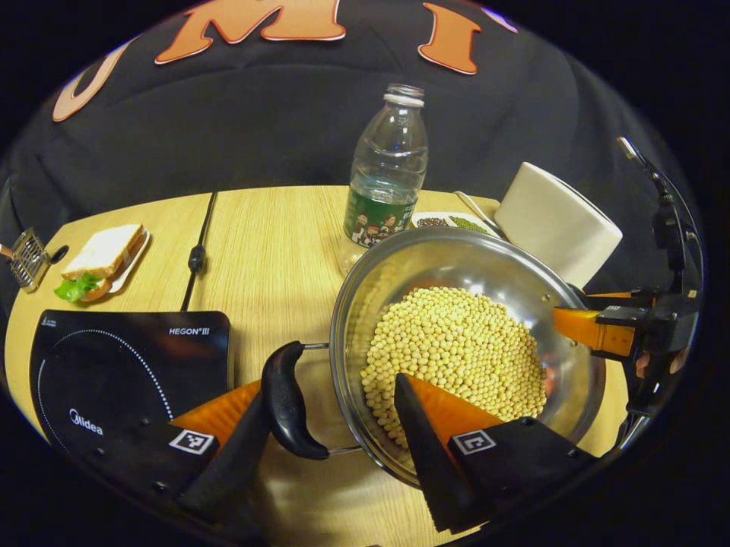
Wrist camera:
what's the real distance the point at (191,429) to the light wooden table @ (273,250) 9.5 in
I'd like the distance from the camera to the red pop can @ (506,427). The camera can't see the red pop can from here.
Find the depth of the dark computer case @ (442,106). There isn't a dark computer case in this view.
